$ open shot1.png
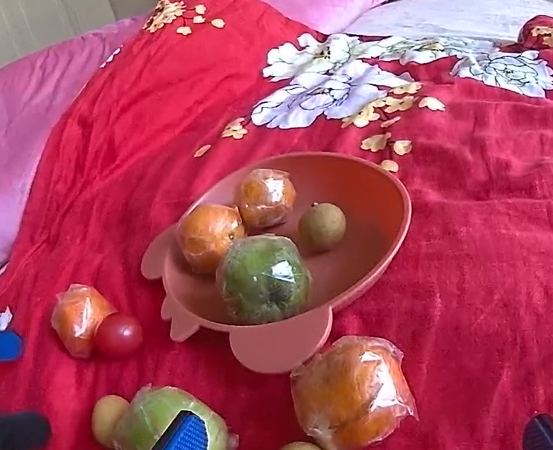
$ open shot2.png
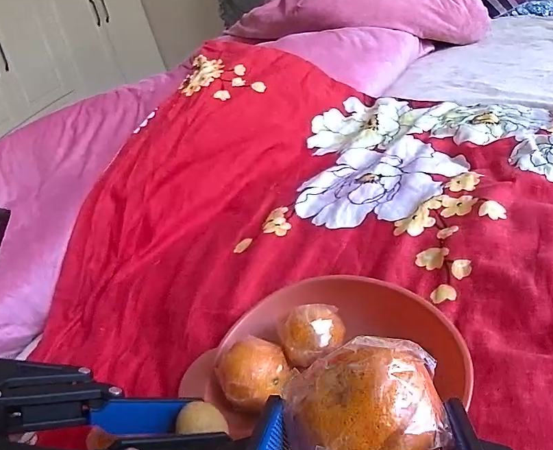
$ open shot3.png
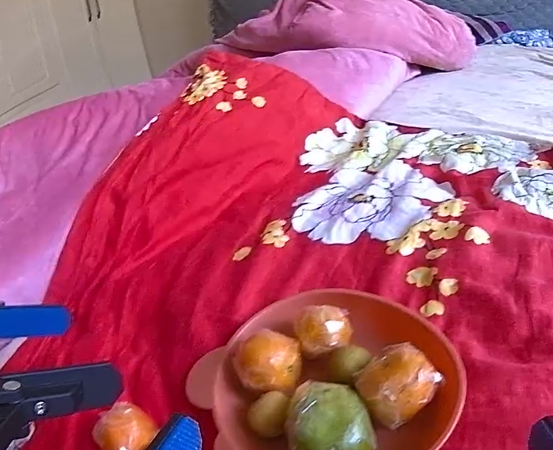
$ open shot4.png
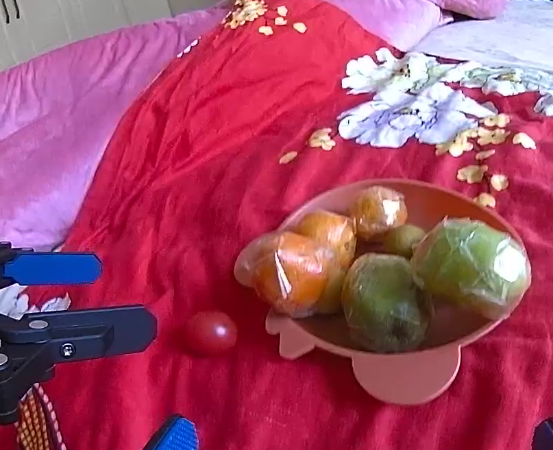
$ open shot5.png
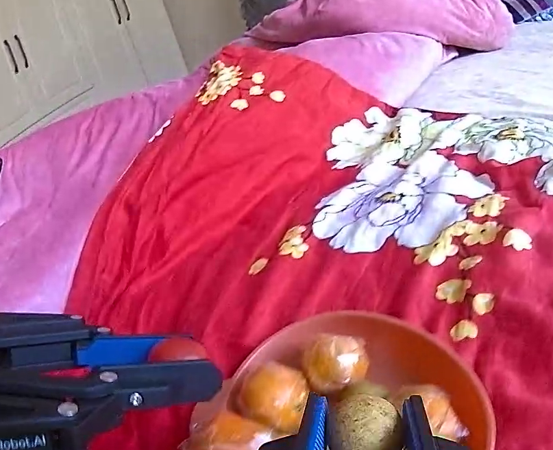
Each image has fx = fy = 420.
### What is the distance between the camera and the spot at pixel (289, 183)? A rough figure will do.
47 centimetres

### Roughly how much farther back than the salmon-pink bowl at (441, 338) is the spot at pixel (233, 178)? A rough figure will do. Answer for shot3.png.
27 centimetres

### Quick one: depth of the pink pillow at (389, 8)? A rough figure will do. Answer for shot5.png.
79 centimetres

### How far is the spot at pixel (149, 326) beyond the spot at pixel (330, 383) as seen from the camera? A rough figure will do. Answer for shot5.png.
14 centimetres

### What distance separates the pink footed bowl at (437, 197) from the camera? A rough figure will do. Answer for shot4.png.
26 centimetres

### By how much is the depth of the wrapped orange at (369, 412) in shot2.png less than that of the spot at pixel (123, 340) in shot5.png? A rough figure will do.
9 centimetres

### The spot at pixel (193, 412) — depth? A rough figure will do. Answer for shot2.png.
18 centimetres

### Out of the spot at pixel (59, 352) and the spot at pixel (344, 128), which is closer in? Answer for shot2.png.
the spot at pixel (59, 352)

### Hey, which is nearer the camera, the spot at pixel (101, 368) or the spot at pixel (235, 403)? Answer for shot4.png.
the spot at pixel (235, 403)

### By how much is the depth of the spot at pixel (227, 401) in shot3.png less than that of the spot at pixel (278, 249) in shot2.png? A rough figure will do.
9 centimetres

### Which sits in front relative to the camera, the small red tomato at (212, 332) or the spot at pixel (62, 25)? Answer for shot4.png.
the small red tomato at (212, 332)

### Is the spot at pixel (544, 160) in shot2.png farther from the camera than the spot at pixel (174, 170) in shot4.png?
no

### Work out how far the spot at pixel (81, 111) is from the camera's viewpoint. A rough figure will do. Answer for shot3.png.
52 centimetres

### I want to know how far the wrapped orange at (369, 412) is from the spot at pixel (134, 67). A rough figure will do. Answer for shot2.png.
300 centimetres

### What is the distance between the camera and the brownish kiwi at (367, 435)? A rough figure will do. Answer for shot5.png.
10 centimetres

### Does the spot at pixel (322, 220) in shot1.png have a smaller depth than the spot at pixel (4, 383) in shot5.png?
no

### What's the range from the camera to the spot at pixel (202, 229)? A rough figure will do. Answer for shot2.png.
43 centimetres

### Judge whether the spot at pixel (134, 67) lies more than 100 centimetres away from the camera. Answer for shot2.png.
yes

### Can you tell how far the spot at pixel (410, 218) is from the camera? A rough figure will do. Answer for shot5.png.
33 centimetres

